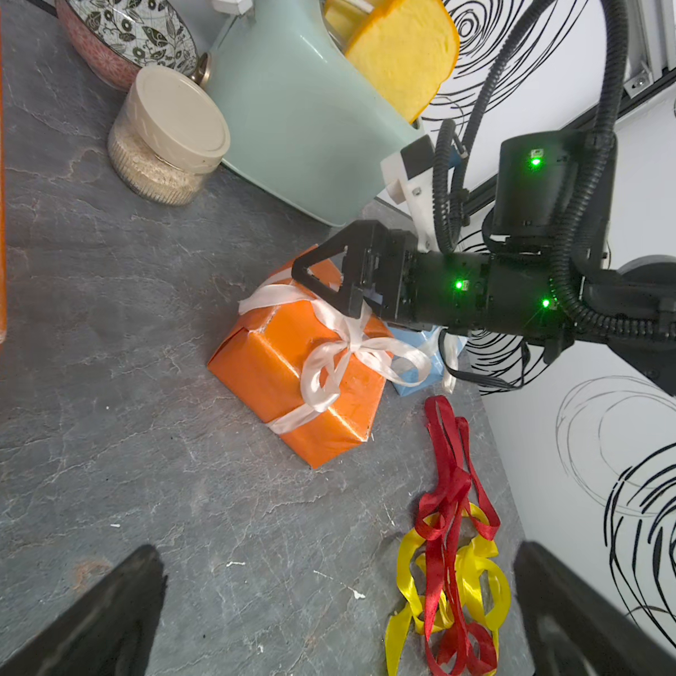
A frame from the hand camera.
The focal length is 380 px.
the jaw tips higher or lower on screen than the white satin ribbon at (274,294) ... lower
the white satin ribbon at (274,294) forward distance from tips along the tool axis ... 23.2 cm
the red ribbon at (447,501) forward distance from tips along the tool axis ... 27.7 cm
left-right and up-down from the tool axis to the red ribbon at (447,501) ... right: 14.0 cm and down: 29.4 cm
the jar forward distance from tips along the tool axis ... 26.1 cm
